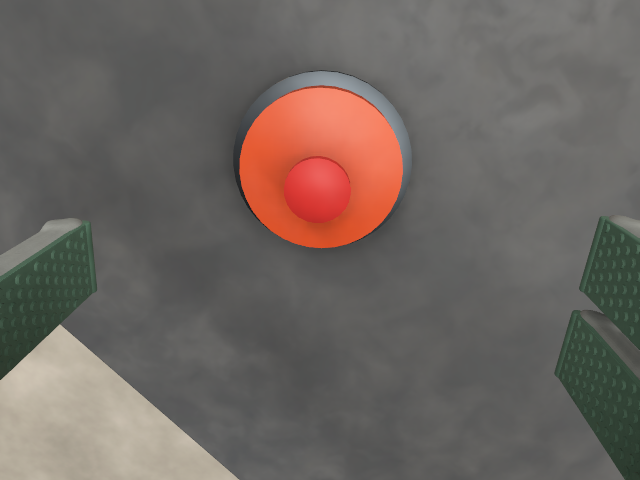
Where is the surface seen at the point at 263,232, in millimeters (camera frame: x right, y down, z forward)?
(-40, -5, 362)

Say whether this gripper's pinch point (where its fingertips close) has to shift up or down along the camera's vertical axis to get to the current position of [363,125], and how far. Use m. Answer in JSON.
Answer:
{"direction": "up", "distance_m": 0.079}

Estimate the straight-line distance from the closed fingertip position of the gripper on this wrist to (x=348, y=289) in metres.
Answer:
0.203

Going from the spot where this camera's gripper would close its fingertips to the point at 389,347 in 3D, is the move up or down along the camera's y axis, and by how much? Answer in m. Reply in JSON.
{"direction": "down", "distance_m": 0.069}

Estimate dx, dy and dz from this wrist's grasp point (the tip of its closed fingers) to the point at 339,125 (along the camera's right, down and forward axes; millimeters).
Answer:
(7, -79, 121)

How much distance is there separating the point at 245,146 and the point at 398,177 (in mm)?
95

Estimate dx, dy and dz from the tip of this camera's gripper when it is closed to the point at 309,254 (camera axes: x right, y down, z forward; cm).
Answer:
(-1.2, -0.2, 19.2)

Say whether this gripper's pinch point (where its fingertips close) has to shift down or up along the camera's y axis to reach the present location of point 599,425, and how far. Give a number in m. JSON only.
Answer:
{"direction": "down", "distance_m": 0.043}

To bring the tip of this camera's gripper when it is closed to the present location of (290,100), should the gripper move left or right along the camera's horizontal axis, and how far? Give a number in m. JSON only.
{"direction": "left", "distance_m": 0.021}

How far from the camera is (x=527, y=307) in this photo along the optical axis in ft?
1.230

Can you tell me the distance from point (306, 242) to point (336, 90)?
0.096 metres

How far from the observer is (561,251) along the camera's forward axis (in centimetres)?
35.8

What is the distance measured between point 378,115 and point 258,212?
95 mm

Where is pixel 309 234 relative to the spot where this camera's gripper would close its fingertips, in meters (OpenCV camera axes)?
(-0.011, -0.016, 0.150)

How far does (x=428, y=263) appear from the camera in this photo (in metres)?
0.366

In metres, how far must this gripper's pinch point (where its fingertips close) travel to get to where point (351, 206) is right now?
0.143

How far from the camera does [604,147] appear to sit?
0.331 meters

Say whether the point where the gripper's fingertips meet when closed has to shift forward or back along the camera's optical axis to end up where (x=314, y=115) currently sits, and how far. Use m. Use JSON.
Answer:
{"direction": "forward", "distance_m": 0.121}

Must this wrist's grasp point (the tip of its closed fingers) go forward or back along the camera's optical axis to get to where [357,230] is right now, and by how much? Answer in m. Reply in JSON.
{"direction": "forward", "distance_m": 0.149}

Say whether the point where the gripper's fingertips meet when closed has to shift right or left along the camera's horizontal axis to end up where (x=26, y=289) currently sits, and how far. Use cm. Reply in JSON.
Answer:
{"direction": "left", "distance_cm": 8.5}
